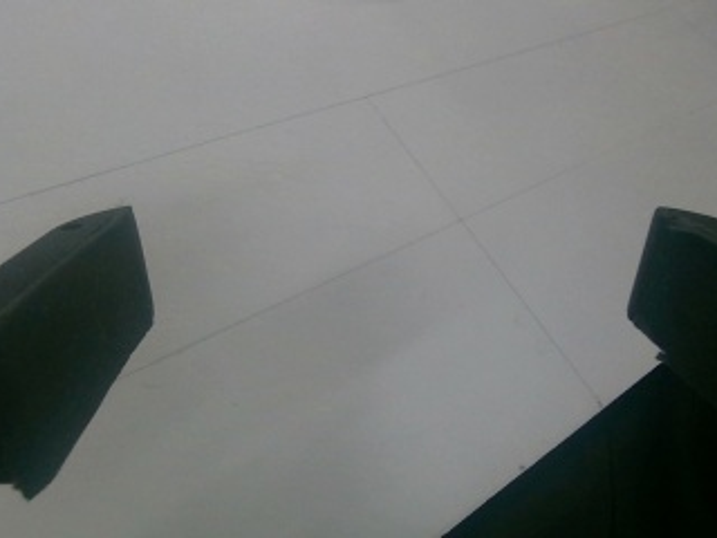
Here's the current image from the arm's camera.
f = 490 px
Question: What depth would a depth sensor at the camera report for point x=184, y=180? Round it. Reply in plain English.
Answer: It's roughly 23 cm from the lens.

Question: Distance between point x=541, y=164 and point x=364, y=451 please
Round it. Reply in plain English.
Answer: 19 cm or so.

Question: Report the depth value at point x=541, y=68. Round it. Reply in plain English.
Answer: The depth is 32 cm.

